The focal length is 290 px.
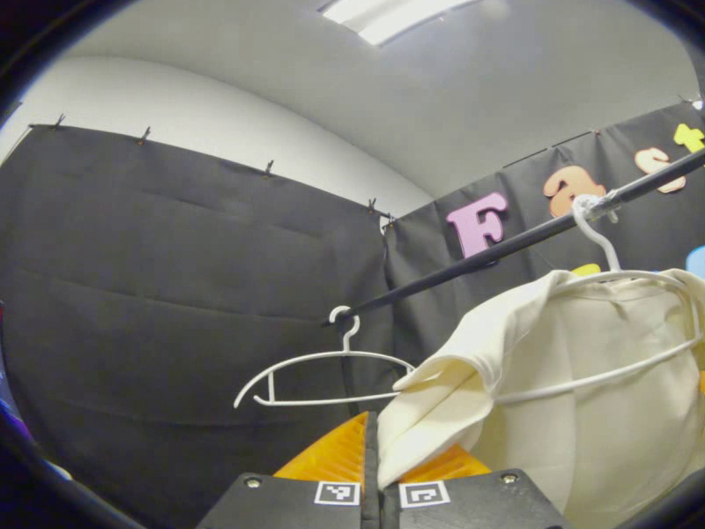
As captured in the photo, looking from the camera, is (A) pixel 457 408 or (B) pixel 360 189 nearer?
(A) pixel 457 408

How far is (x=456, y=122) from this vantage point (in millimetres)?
1983

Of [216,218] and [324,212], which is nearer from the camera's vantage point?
[216,218]

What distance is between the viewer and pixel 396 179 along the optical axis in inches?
97.55

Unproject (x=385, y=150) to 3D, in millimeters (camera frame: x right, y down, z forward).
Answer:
(286, -1198, 2396)

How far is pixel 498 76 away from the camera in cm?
147.8

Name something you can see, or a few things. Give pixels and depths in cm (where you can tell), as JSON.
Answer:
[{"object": "empty white hanger", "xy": [327, 371]}, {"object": "cream garment", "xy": [609, 389]}, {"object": "dark rail", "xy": [486, 257], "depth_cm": 30.4}]

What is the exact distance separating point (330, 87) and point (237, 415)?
7.514 feet

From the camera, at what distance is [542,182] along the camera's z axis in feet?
2.83

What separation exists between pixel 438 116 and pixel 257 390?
2.39 metres

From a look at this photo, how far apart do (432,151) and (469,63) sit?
3.440 ft

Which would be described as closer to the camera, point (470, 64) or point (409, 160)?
point (470, 64)

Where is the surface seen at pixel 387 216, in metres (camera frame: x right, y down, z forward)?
(0.192, -0.305, 1.544)

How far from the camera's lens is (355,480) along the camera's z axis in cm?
7.2

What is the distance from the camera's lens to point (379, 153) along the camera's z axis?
2.44 m

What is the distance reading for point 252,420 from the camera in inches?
26.68

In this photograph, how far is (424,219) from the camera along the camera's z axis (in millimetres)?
1295

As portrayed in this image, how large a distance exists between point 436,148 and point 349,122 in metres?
0.84
